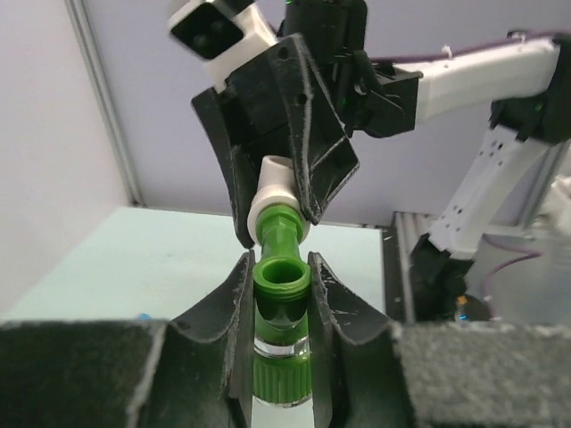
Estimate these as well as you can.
Quick check: how far is pixel 476,168 from pixel 306,72 (centimetres)?
35.9 cm
Quick check: how far is pixel 192,317 from pixel 273,131 (centimetres)?
20.5 cm
Quick check: how far is pixel 209,311 from pixel 516,118 (centimetres)?
48.5 cm
Can you tell me which is farther away, pixel 273,131 or pixel 476,168?
pixel 476,168
From the camera, how far is pixel 209,311 (centimetres)?
8.7 cm
